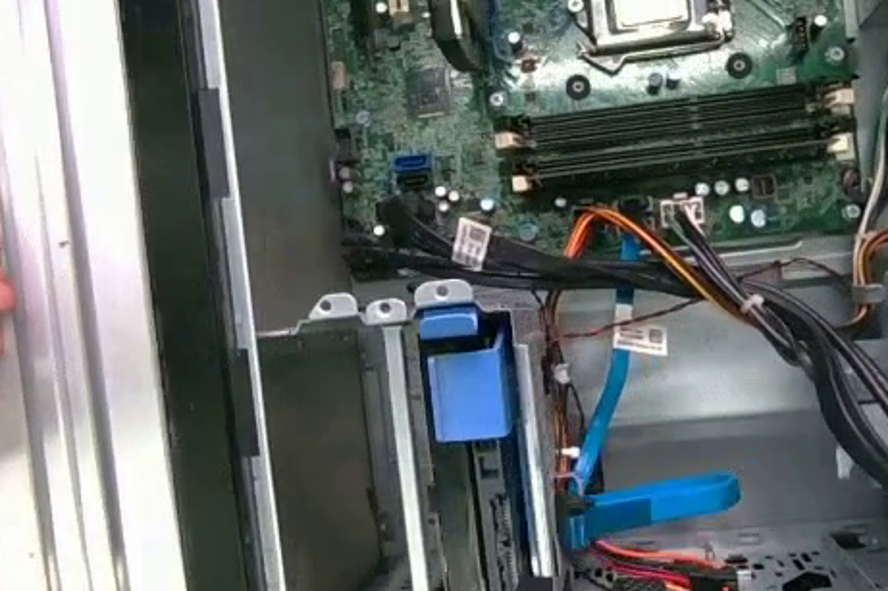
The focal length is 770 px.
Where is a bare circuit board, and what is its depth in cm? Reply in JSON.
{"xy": [567, 29], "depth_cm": 36.2}
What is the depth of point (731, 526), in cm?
37.8
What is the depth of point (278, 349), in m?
0.291
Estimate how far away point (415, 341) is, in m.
0.235
